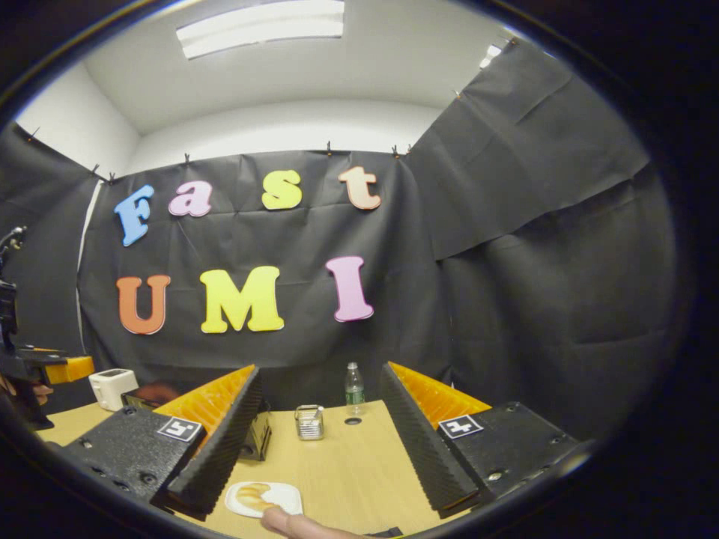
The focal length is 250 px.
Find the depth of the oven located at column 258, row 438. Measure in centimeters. 38.4 centimeters.
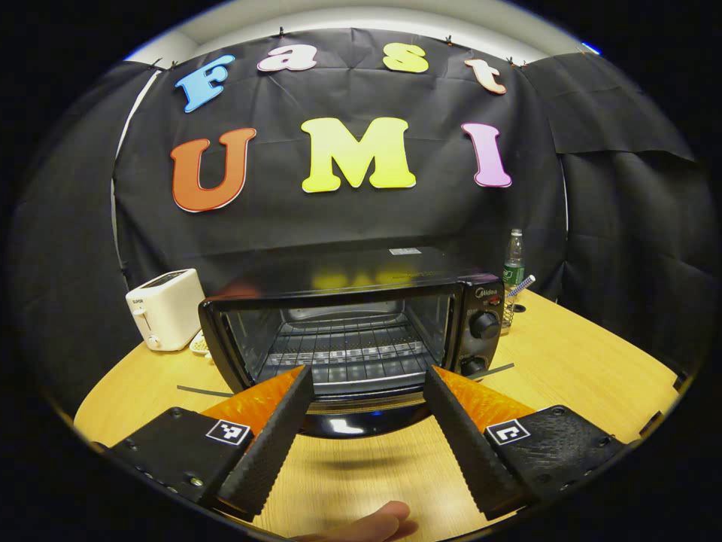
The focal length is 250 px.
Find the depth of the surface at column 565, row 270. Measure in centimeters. 73.0 centimeters.
